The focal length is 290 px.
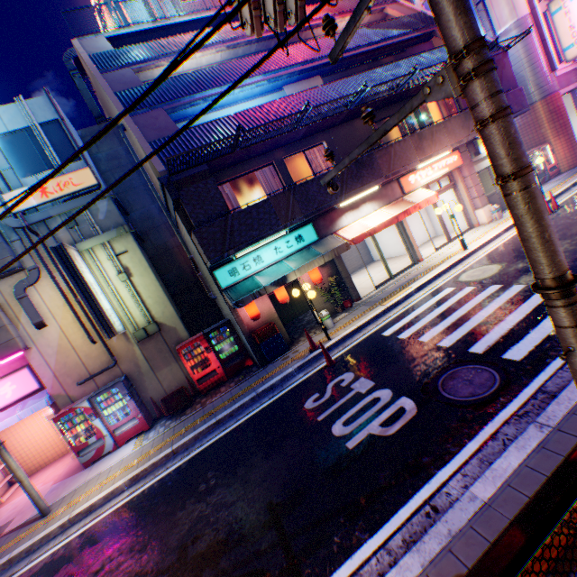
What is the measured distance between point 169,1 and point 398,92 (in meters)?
13.2

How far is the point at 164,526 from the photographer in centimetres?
570

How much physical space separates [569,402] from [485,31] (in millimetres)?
23337

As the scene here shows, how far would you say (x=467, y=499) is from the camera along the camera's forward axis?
3.39 metres

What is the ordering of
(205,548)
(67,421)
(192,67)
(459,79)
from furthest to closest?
(192,67), (67,421), (205,548), (459,79)

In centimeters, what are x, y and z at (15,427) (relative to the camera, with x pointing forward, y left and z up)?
(1194, 1128, -576)

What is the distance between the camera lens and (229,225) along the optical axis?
9.62 metres

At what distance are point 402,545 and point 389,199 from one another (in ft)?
40.7

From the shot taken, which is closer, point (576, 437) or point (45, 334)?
point (576, 437)

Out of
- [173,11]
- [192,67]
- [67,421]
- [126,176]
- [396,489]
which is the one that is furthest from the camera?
[173,11]

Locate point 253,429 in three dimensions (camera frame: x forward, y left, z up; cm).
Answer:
(749, 90, -366)

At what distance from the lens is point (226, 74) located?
12.4 meters

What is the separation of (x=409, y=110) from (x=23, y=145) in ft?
44.5

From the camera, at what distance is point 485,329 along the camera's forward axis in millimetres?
6746

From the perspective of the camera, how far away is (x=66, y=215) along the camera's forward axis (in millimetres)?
10617

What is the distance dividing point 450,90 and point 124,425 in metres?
12.5

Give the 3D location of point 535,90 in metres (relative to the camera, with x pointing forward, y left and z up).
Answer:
(16.94, -14.48, 11.62)

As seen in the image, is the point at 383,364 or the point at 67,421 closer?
the point at 383,364

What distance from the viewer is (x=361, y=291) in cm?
1420

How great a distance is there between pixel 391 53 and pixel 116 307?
1907 centimetres

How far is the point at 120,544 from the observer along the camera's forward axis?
19.1 ft

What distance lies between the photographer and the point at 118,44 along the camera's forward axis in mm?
14891

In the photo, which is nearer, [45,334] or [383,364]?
[383,364]
